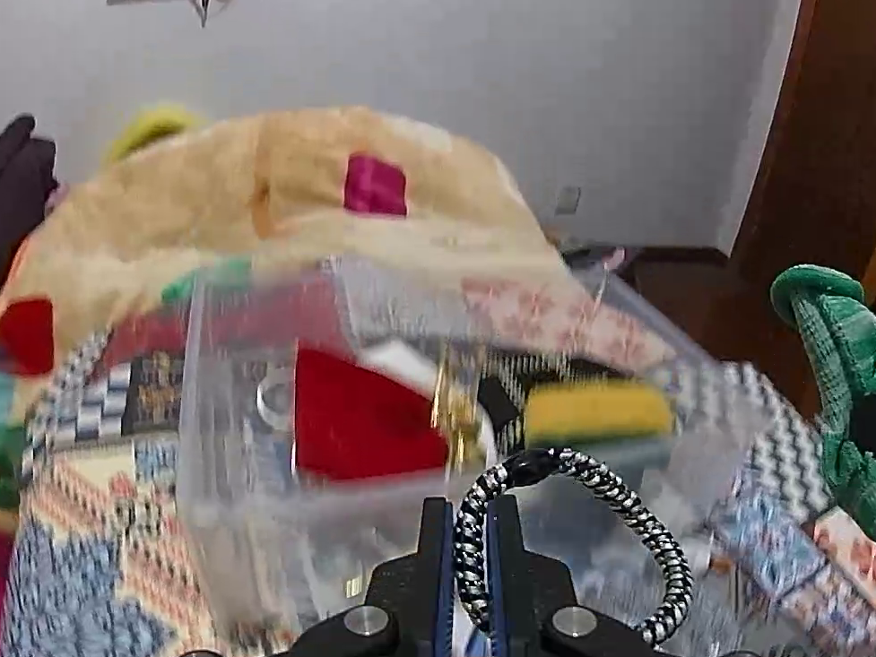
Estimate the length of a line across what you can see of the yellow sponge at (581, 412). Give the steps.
Actual size ≈ 6.5 cm
Edges: (523, 419), (668, 402)
Size in the image = sqrt((668 - 523)^2 + (419 - 402)^2) = 146 px
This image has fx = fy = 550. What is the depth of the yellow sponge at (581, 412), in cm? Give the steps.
Distance = focal length * actual size / size in the image = 550 * 6.5 / 146 = 24.5 cm
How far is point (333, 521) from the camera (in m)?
0.161
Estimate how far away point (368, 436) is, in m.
0.219
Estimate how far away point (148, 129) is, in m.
1.115
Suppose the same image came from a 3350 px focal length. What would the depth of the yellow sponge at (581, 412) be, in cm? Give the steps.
Distance = focal length * actual size / size in the image = 3350 * 6.5 / 146 = 149.1 cm
